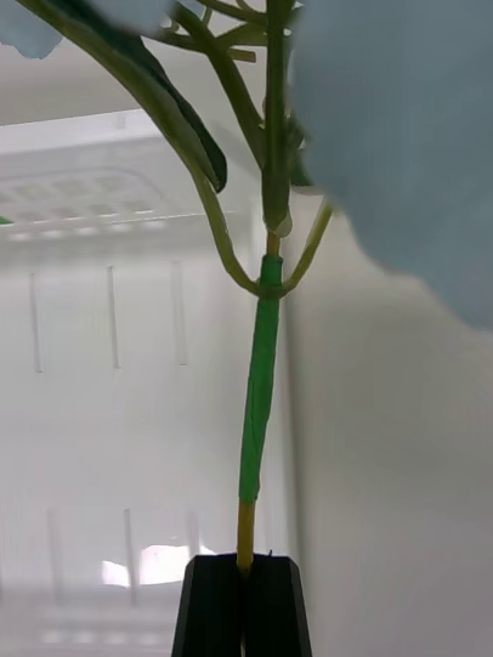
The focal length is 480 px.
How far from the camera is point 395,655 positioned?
0.34 metres

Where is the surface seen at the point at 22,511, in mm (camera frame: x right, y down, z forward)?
(-170, 140, 358)

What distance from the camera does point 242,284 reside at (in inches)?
12.80

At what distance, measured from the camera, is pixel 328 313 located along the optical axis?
337 mm

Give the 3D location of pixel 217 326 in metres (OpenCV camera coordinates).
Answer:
(-0.020, -0.002, 0.340)

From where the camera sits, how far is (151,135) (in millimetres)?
231

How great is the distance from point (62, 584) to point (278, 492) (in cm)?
18.9

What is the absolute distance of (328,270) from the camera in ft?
1.10

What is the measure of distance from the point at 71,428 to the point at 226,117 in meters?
0.26

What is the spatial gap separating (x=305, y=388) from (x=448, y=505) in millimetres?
129

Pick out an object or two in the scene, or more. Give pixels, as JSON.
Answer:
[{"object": "blue flower", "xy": [418, 125]}]

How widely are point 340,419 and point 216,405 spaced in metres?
0.09

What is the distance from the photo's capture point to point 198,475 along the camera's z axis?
342 millimetres

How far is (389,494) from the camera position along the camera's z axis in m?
0.34

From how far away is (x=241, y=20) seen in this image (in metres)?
0.34
